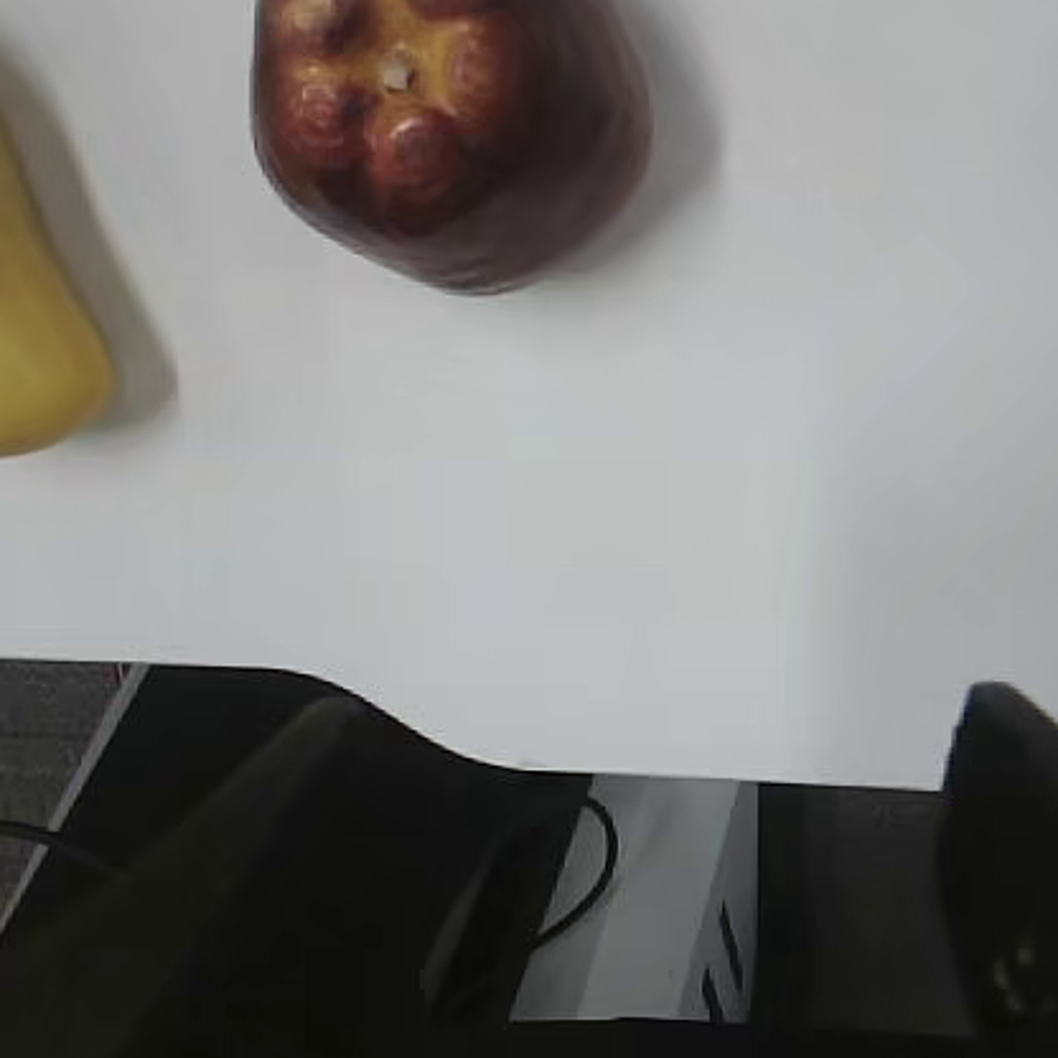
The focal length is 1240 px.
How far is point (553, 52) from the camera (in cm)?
19.9
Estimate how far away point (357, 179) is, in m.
0.200
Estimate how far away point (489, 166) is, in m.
0.200
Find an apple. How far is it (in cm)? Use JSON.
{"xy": [451, 123], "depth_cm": 19.4}
